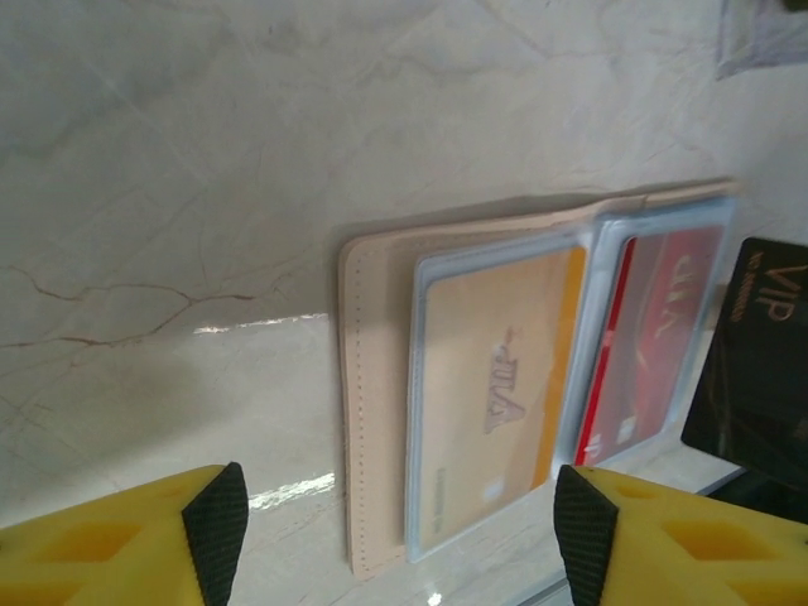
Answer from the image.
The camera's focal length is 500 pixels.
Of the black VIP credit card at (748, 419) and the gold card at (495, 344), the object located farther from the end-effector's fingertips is the black VIP credit card.
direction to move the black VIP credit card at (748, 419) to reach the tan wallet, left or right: left
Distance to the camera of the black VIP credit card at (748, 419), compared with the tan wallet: farther.
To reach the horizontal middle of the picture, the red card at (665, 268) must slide left.
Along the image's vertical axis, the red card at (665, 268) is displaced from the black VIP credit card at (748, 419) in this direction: up.
